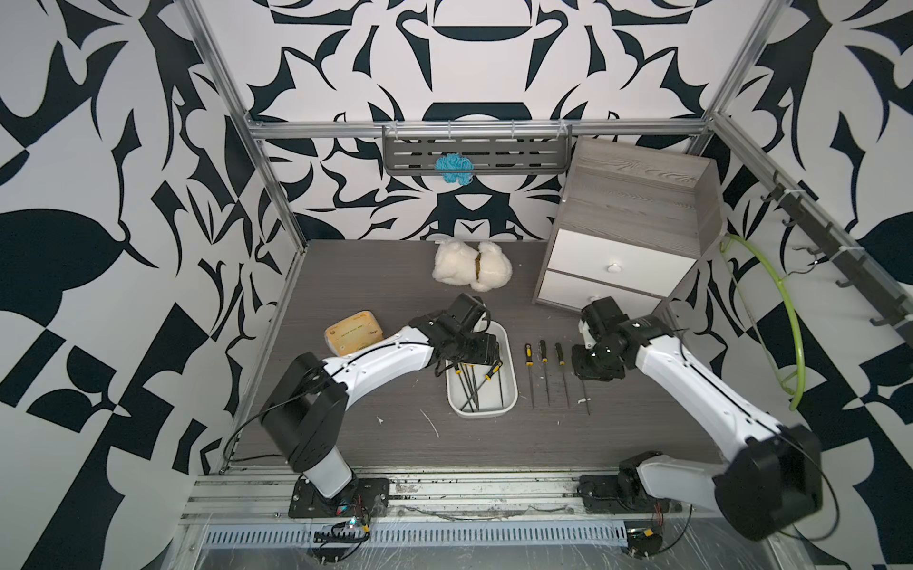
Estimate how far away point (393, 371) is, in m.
0.55
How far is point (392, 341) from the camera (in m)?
0.56
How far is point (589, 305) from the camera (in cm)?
68.9
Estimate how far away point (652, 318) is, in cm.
59.8
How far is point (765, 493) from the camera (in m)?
0.40
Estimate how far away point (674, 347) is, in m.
0.55
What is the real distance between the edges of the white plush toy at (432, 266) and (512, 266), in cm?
23.3
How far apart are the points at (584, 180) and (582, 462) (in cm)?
68.4
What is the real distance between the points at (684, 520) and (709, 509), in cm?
29.1
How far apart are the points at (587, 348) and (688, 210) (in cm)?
43.1
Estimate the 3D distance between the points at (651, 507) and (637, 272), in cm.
48.8
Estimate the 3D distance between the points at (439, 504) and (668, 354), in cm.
54.2
